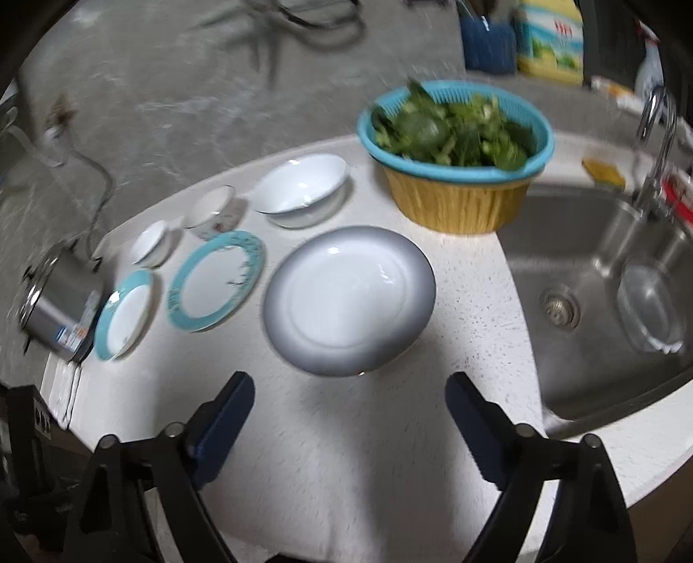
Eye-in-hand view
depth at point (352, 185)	458mm
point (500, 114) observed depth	272mm
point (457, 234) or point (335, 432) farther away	point (457, 234)
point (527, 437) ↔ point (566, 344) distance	530mm
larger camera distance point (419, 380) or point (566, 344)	point (566, 344)
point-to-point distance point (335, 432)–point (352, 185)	389mm
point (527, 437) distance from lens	58mm
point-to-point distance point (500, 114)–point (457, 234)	189mm
